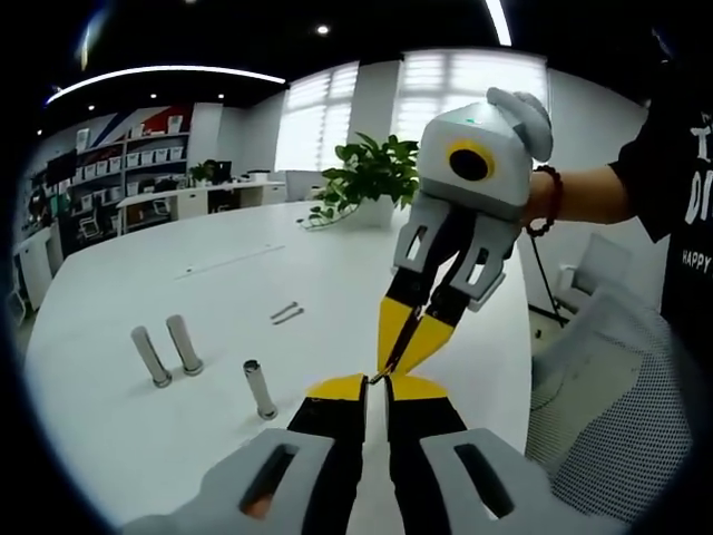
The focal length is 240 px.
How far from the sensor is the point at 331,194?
2.614ft

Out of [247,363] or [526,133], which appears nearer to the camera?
[526,133]

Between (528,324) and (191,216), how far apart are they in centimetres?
314.8

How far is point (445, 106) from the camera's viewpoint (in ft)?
6.87

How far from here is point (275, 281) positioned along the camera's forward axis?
39.5cm

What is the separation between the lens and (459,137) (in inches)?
4.01

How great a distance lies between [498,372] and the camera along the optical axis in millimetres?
243

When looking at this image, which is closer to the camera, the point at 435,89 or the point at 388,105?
the point at 435,89

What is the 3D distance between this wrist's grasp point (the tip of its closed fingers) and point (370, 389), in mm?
115

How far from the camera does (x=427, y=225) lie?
155mm

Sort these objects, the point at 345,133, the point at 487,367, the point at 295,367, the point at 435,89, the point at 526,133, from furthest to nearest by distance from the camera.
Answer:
the point at 345,133 > the point at 435,89 > the point at 487,367 > the point at 295,367 > the point at 526,133

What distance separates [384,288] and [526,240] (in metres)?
2.18

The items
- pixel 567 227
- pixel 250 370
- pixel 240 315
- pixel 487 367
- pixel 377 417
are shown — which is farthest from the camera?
pixel 567 227

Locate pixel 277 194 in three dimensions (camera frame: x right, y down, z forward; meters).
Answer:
(-1.380, -1.141, 3.180)

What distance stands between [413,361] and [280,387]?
146mm

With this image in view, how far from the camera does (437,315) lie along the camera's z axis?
0.13 meters

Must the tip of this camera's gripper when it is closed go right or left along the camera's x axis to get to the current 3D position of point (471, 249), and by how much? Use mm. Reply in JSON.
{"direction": "right", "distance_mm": 61}

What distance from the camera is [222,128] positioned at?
3.92 meters

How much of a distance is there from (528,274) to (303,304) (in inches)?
94.11

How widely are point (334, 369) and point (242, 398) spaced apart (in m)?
0.10

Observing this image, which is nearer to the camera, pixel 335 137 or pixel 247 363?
pixel 247 363

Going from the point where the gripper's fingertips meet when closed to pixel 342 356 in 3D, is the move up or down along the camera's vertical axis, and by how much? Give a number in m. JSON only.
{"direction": "down", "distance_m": 0.037}

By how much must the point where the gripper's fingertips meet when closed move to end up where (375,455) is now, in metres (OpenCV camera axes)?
(0.000, 0.088, 0.031)

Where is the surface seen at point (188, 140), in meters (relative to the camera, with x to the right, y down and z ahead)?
(-3.848, -2.754, 3.273)

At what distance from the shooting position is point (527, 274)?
2027 millimetres

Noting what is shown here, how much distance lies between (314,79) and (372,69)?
1.38 m

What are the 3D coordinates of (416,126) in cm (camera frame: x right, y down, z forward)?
(52.6, -169.4, 235.2)
